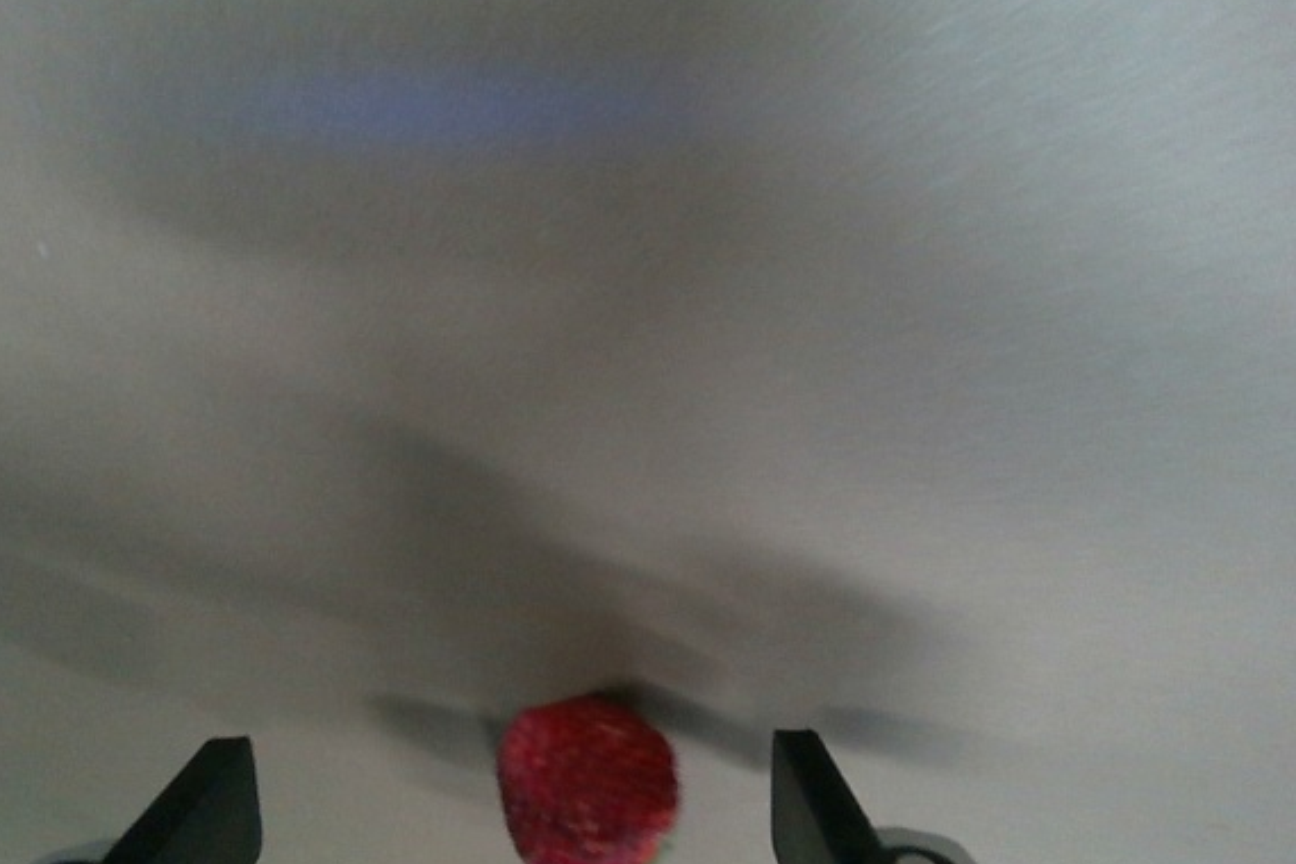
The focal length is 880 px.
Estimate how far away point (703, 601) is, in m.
0.145
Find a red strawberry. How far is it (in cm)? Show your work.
Pixel: (585, 771)
Edges: (504, 813), (673, 777)
Size in the image = sqrt((673 - 504)^2 + (813 - 777)^2) = 173 px
True size ≈ 3.0 cm
Depth = focal length * true size / size in the image = 880 * 3.0 / 173 = 15.3 cm
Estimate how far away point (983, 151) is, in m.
0.111
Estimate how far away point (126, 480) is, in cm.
15.0
